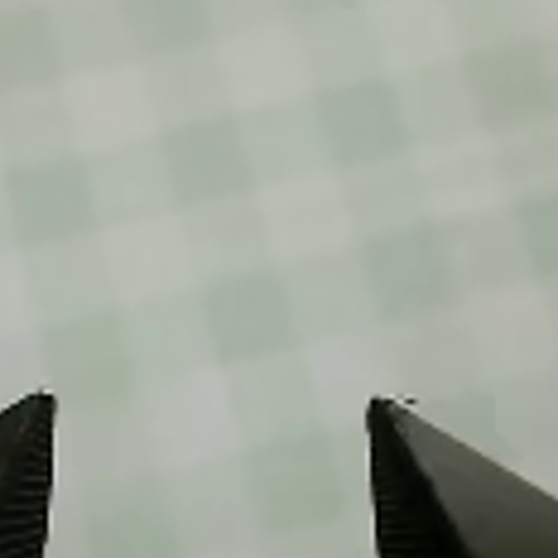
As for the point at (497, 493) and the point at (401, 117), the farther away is the point at (401, 117).
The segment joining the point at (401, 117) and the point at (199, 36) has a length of 10.8 centimetres.
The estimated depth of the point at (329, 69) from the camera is 57.1 centimetres.
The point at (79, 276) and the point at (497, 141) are 21.3 centimetres apart.
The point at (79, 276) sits 54.0 centimetres from the camera.
